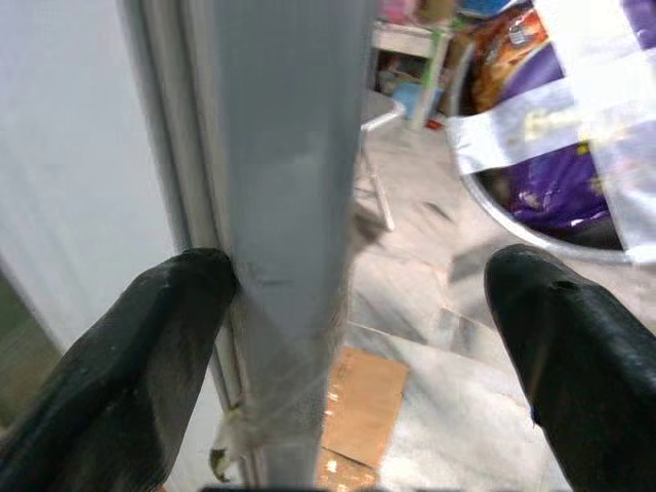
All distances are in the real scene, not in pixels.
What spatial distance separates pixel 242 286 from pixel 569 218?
0.178 m

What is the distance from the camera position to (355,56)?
70 mm

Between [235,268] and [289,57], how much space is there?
0.049 meters

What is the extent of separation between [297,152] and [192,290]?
33 millimetres

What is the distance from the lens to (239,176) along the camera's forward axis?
0.083 metres

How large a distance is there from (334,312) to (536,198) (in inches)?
6.08

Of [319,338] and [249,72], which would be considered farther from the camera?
[319,338]

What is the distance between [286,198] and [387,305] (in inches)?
39.53

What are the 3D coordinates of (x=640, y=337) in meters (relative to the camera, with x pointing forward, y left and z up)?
(0.060, -0.045, -0.013)

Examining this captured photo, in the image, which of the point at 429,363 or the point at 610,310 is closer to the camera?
the point at 610,310

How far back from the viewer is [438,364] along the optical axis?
0.964 meters

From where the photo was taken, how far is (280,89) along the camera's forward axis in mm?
71

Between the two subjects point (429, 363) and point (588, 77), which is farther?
point (429, 363)

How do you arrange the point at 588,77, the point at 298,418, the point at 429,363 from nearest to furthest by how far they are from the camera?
1. the point at 298,418
2. the point at 588,77
3. the point at 429,363

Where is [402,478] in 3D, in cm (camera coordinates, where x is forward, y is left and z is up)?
(80.7, -14.4, -45.1)

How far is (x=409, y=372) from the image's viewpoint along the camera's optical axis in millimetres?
945

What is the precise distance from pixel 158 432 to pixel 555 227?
0.205 metres

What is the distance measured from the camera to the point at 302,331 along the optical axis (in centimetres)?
10.2

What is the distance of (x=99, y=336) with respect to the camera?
0.210 feet

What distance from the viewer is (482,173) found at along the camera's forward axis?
22.0 cm

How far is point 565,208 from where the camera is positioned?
0.204 m

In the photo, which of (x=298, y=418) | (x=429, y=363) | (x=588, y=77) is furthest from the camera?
(x=429, y=363)

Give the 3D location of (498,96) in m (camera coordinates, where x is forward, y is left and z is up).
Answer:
(0.222, -0.091, 0.080)
